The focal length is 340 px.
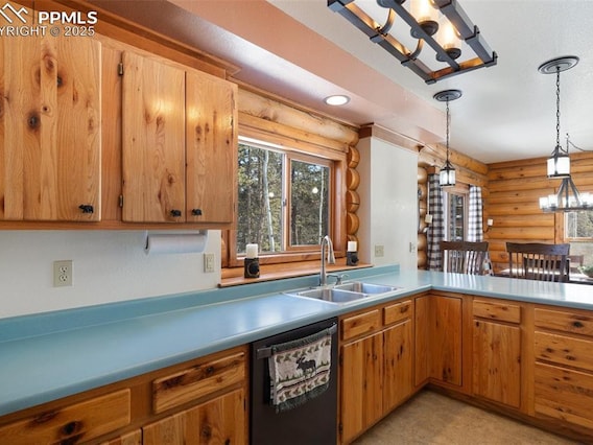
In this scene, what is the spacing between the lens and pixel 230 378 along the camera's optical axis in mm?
1457

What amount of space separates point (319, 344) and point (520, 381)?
1.56 meters

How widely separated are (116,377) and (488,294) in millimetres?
2357

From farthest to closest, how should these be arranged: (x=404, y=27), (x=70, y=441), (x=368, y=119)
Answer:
1. (x=368, y=119)
2. (x=404, y=27)
3. (x=70, y=441)

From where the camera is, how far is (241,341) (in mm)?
1474

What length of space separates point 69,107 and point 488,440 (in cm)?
291

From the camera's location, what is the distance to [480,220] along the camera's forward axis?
584cm

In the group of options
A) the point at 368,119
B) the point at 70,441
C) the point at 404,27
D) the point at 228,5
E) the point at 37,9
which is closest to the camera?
the point at 70,441

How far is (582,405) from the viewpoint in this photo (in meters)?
2.08

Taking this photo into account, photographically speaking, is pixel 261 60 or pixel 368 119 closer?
pixel 261 60

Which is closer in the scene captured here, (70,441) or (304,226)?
(70,441)

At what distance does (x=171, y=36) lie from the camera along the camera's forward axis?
167cm

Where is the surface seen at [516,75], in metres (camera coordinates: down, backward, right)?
(-1.17, -2.72, 1.75)

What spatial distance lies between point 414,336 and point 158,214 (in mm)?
2032

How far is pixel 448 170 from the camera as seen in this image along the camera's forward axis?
133 inches

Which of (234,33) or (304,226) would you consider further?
(304,226)

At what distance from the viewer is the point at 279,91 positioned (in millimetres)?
2404

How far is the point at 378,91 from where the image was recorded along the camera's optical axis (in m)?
2.67

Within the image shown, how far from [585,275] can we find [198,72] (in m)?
5.21

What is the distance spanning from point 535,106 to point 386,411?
3.22m

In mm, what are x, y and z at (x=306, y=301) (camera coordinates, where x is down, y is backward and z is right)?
(485, -2116, 61)

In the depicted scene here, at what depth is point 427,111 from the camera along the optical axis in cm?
332

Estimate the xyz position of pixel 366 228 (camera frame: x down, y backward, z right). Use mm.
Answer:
(56, -3289, 675)
